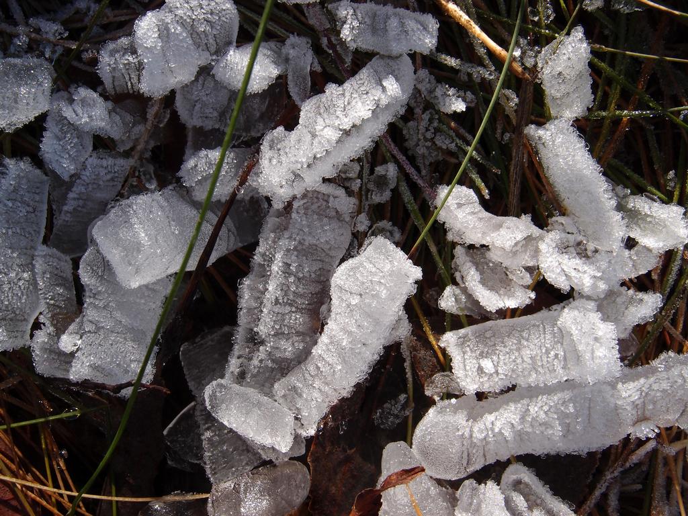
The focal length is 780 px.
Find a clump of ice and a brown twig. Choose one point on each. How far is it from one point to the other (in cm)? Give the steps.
Clump of ice: pixel (289, 285), depth ~ 17.9 cm
Brown twig: pixel (213, 237), depth ~ 18.0 cm
Gap in the image plane ~ 2.1 cm
Depth gap = 18.0 - 17.9 = 0.1 cm
Straight-line distance = sqrt(gap in the image plane**2 + depth gap**2) = sqrt(2.1**2 + 0.1**2) = 2.1 cm
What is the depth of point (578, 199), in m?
0.18
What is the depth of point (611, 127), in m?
0.20
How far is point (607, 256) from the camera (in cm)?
17.9
